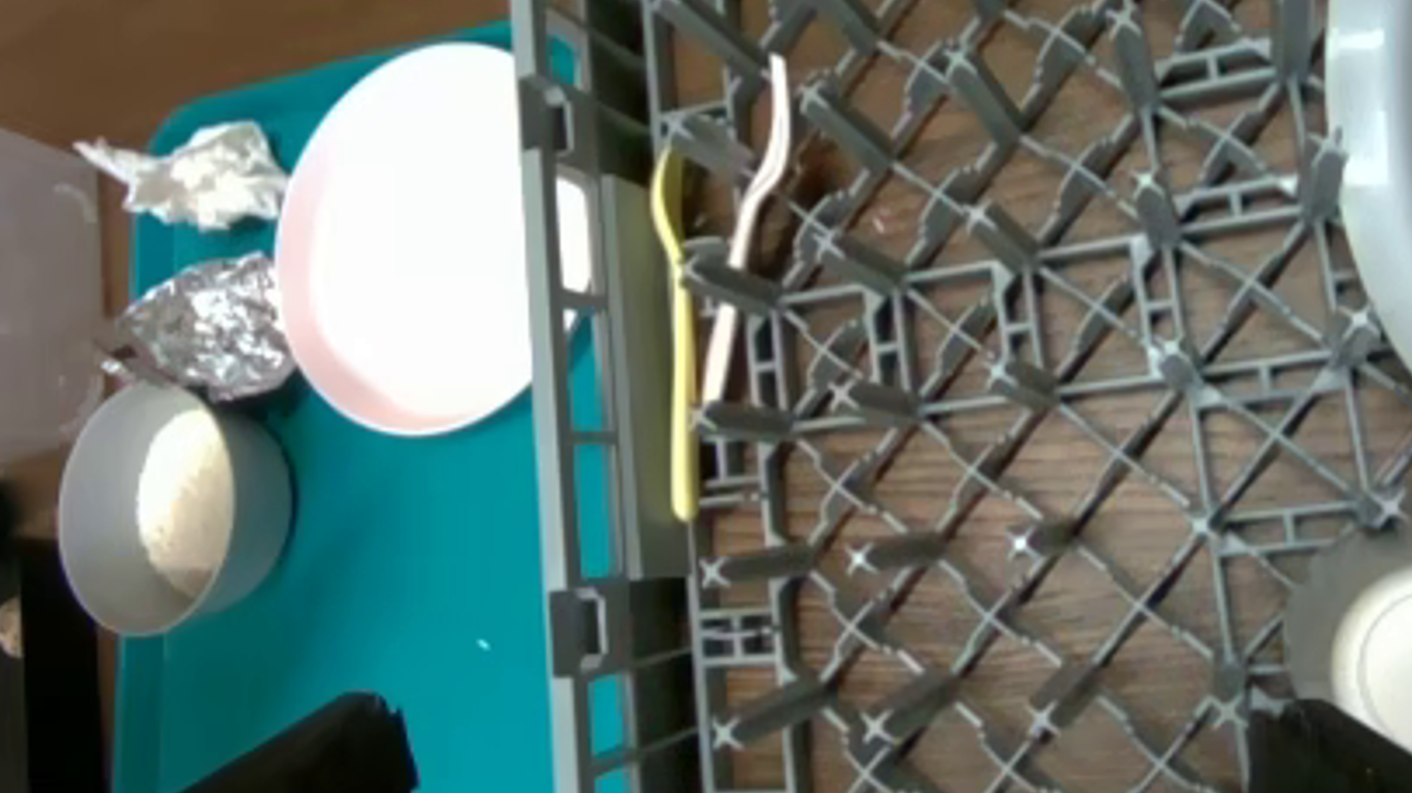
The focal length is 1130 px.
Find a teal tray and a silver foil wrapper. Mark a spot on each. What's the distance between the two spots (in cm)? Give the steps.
Teal tray: pixel (394, 610), depth ~ 53.0 cm
Silver foil wrapper: pixel (199, 328), depth ~ 55.9 cm
Offset in the image plane ~ 17.2 cm
Depth offset = 55.9 - 53.0 = 2.9 cm
Distance = sqrt(offset in the image plane**2 + depth offset**2) = sqrt(17.2**2 + 2.9**2) = 17.4 cm
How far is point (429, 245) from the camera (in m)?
0.546
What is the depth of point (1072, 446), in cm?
42.4
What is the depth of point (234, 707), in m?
0.557
